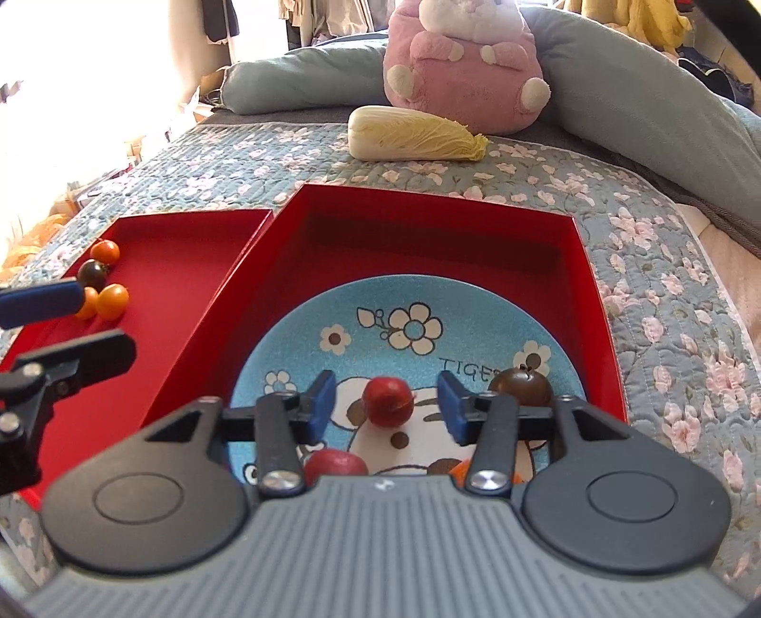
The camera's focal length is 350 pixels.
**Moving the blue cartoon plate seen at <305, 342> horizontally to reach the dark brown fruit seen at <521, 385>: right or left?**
right

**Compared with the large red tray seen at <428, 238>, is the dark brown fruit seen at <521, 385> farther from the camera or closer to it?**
closer

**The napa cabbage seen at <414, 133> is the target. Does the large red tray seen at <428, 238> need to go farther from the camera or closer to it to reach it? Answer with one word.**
farther

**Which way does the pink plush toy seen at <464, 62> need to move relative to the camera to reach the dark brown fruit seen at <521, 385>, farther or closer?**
closer

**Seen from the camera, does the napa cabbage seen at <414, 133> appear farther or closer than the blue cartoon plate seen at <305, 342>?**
farther

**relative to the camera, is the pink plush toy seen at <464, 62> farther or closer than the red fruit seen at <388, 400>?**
farther

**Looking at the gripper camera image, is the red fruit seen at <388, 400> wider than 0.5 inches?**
yes

